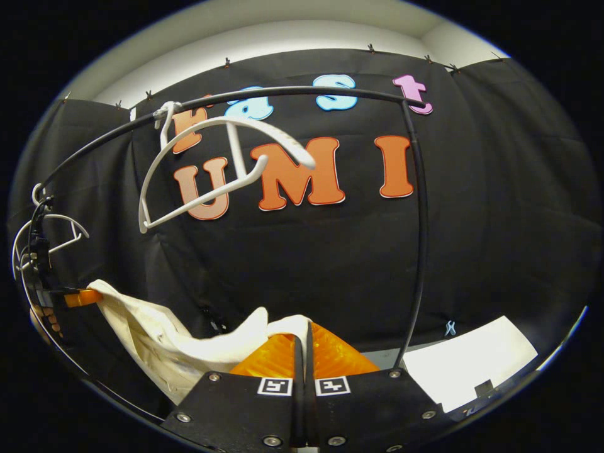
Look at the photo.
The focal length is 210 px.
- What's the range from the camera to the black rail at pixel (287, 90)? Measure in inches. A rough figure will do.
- Its depth is about 9 inches.
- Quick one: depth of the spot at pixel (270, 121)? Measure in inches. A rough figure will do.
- 31 inches, roughly.
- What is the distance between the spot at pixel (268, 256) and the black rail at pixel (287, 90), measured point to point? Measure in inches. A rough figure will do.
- Approximately 32 inches.
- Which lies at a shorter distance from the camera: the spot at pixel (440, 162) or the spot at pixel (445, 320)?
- Looks like the spot at pixel (440, 162).
